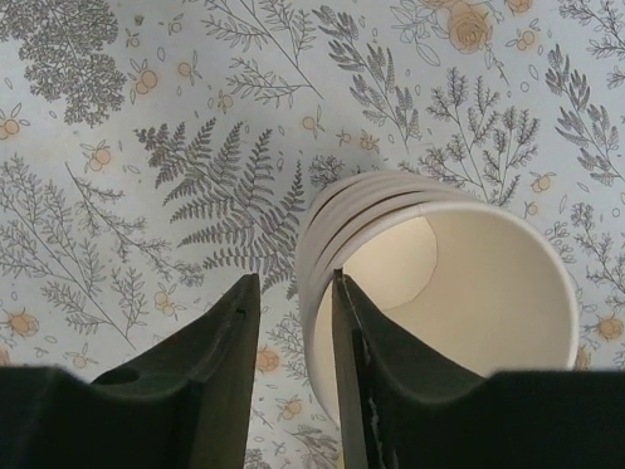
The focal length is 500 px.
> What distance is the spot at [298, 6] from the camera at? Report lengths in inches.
Roughly 12.4 in.
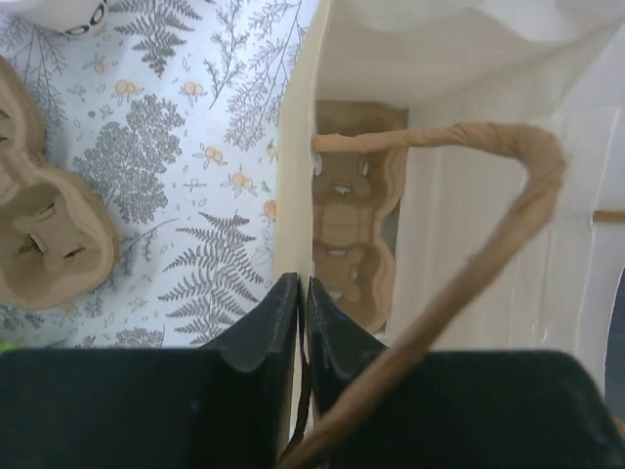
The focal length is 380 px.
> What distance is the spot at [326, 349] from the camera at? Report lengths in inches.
Roughly 3.1 in.
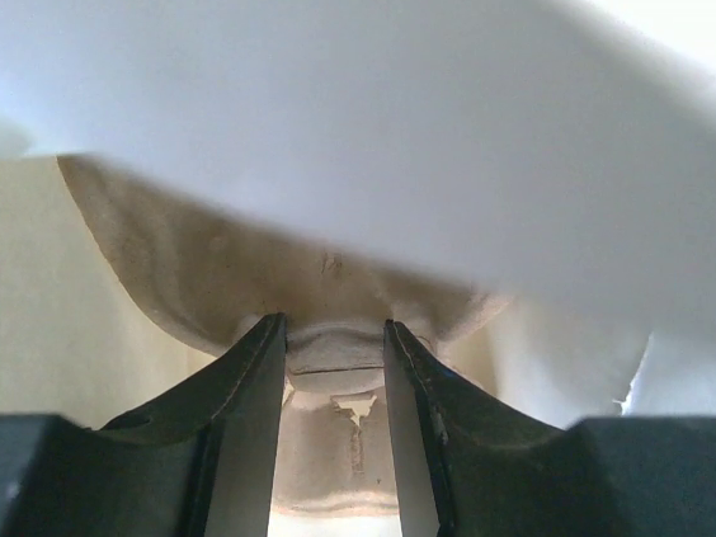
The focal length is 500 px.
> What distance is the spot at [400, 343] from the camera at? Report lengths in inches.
Roughly 4.7 in.
